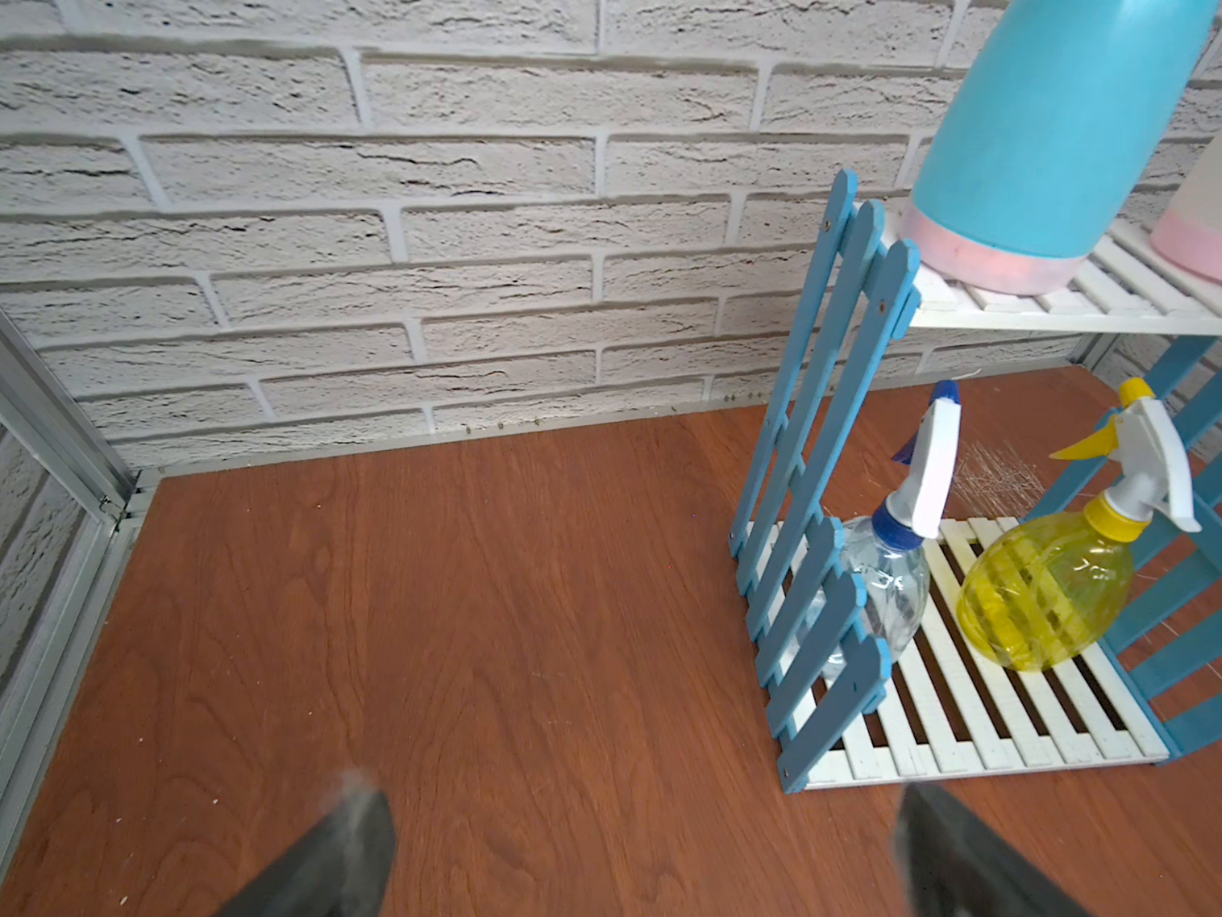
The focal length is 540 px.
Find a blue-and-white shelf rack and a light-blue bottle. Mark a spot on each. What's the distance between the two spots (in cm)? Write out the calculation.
Blue-and-white shelf rack: at (1132, 293), depth ≈ 27.2 cm
Light-blue bottle: at (1073, 89), depth ≈ 20.0 cm
Gap across the image ≈ 9.7 cm
Depth gap = 27.2 - 20.0 = 7.2 cm
Distance = √(gap across the image² + depth gap²) = √(9.7² + 7.2²) = 12.1 cm
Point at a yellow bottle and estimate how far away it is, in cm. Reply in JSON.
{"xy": [1045, 589], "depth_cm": 38.5}
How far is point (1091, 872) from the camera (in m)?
0.353
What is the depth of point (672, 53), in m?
0.418
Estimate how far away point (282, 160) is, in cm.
39.4
